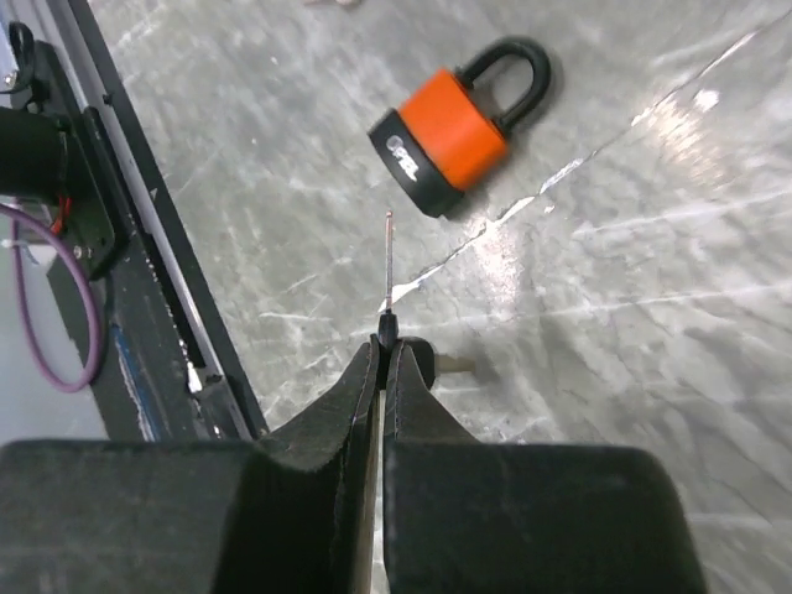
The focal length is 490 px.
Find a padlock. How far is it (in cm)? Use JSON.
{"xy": [438, 145], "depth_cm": 18.7}
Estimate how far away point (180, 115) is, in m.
0.309
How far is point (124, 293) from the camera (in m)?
0.346
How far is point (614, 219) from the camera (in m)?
0.176
